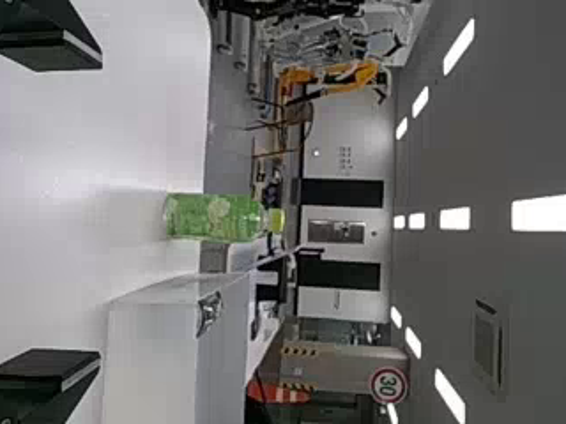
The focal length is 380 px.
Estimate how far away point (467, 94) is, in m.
4.90
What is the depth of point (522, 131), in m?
3.53
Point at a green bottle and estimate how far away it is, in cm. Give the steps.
Position in the image: (220, 218)
Edges: (223, 241), (225, 195)
Span in the image = sqrt((225 - 223)**2 + (241 - 195)**2) = 46 px
Physical span ~ 5.5 cm
Distance from the camera = focal length * physical span / span in the image = 380 * 5.5 / 46 = 45.4 cm
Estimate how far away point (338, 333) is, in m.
8.39
